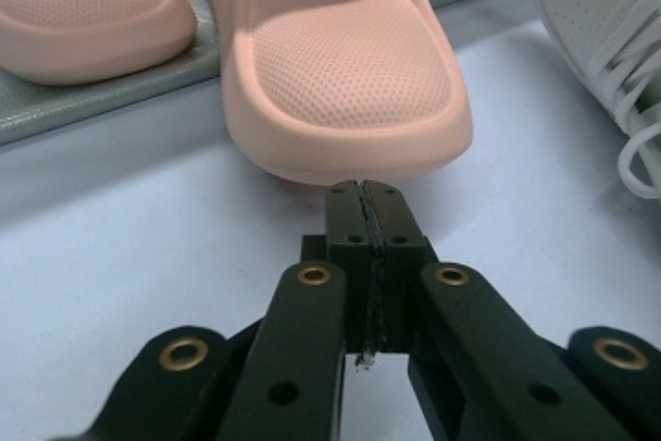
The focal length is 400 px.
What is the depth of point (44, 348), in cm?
11.8
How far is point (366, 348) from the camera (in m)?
0.086
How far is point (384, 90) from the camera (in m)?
0.129
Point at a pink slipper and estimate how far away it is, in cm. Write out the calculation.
Pixel: (349, 83)
Opposite edges: (223, 92), (465, 92)
Apparent size = 465 - 223 = 242 px
Actual size ~ 8.2 cm
Distance from the camera = focal length * actual size / apparent size = 400 * 8.2 / 242 = 13.6 cm
